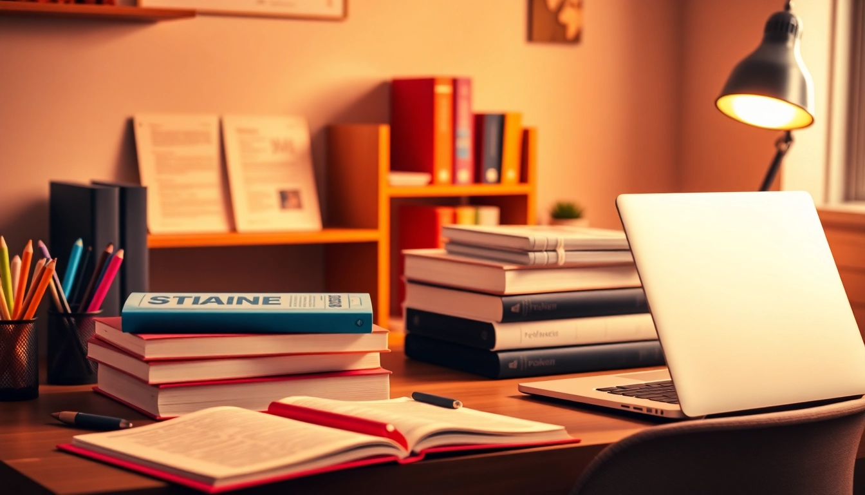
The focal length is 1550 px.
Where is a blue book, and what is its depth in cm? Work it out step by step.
Position in the image: (248, 313)
Edge pixels: (123, 313), (372, 313)
Apparent span = 372 − 123 = 249 px
Real span ≈ 20.5 cm
Distance = focal length × real span ÷ apparent span = 1550 × 20.5 ÷ 249 = 127.6 cm
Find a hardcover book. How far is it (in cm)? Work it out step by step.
Position in the image: (234, 342)
Edge pixels: (97, 337), (385, 345)
Apparent span = √((385 − 97)² + (345 − 337)²) = 288 px
Real span ≈ 23.4 cm
Distance = focal length × real span ÷ apparent span = 1550 × 23.4 ÷ 288 = 125.9 cm
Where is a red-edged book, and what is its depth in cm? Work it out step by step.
Position in the image: (225, 364)
Edge pixels: (87, 356), (381, 364)
Apparent span = √((381 − 87)² + (364 − 356)²) = 294 px
Real span ≈ 24.0 cm
Distance = focal length × real span ÷ apparent span = 1550 × 24.0 ÷ 294 = 126.5 cm
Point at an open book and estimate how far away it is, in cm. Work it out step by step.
Position in the image: (304, 440)
Edge pixels: (62, 449), (577, 440)
Apparent span = √((577 − 62)² + (449 − 440)²) = 515 px
Real span ≈ 37.4 cm
Distance = focal length × real span ÷ apparent span = 1550 × 37.4 ÷ 515 = 112.6 cm
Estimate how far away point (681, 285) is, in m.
1.25
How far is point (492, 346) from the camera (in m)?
1.46
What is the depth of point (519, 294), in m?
1.47
